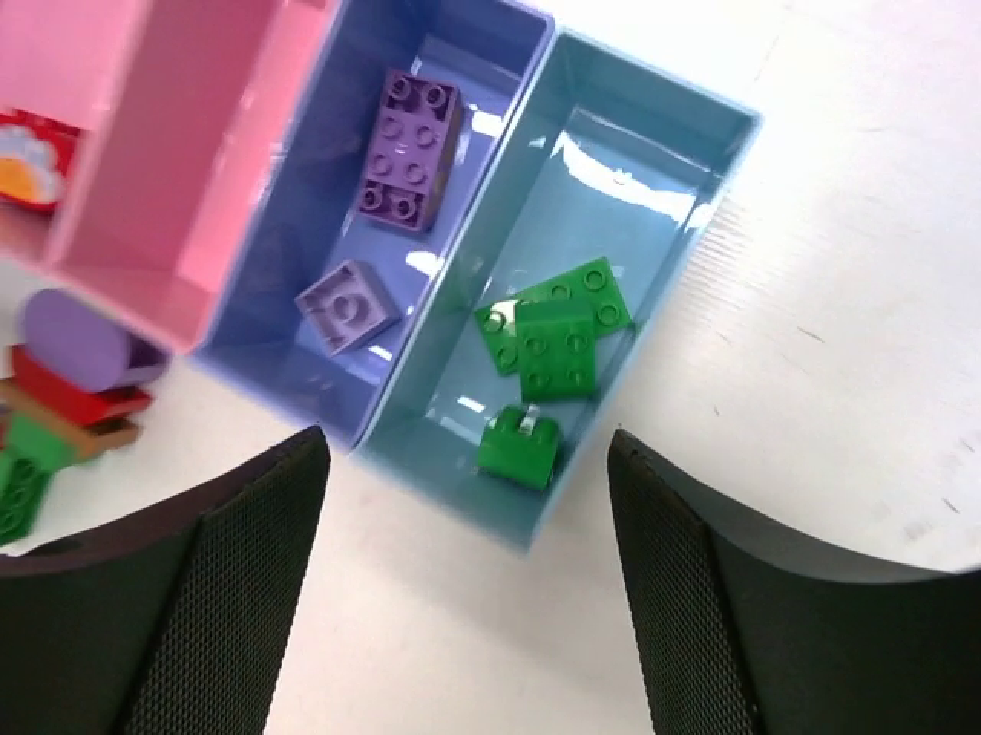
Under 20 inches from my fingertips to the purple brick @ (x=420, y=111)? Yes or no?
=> yes
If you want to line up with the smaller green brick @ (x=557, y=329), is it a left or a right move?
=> right
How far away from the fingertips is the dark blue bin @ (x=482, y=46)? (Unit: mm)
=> around 187 millimetres
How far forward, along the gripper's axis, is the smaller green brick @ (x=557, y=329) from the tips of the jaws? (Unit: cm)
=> around 8.4 centimetres
